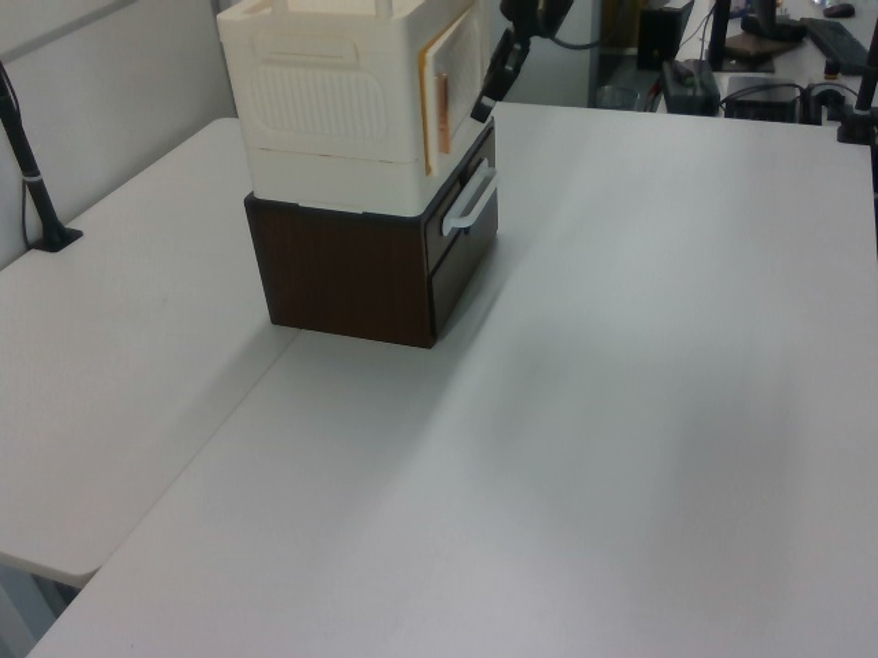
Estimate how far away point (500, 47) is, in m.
0.991
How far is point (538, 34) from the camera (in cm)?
96.3
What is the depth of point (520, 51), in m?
0.972
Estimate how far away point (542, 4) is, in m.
0.940
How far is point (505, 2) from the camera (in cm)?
96.4
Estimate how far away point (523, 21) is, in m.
0.953
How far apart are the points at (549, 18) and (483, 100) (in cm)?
12.8
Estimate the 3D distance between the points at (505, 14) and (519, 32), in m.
0.027
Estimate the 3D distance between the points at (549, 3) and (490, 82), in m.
0.110
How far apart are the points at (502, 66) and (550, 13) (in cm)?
7.9
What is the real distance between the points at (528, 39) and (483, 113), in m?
0.112
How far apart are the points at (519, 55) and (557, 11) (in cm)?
6.3
